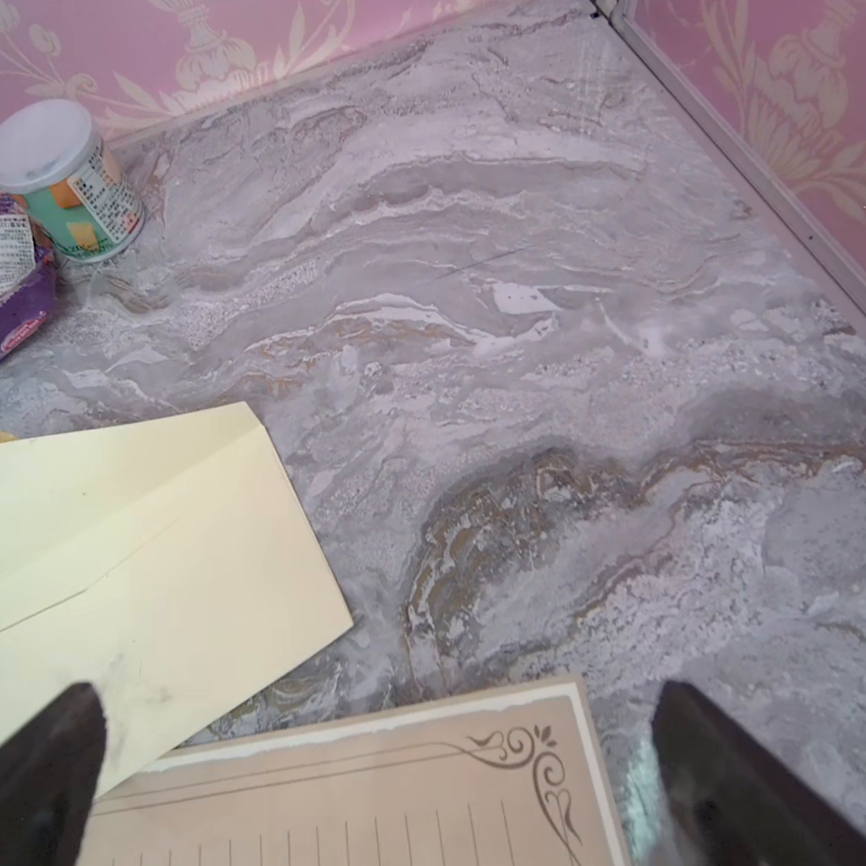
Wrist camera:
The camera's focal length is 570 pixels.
(1) Would someone who claims the envelope lies right of the image centre be mistaken?
a. no b. yes
Solution: b.
(2) Would taping a card over the right half of the image leave the envelope mostly uncovered?
a. no b. yes
Solution: b.
